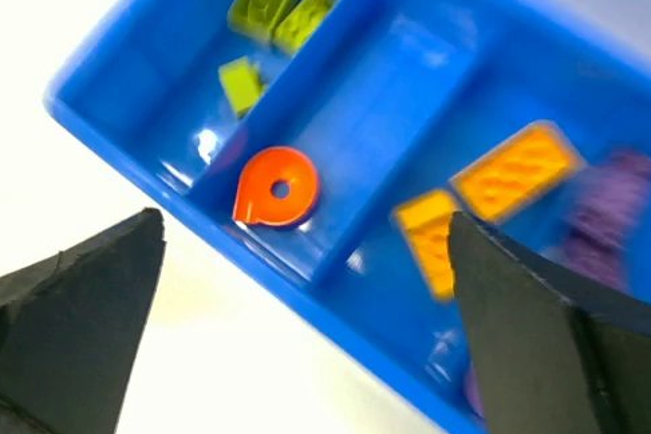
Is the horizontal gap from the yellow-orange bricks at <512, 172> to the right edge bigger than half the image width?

no

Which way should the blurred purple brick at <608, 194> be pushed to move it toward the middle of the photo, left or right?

left

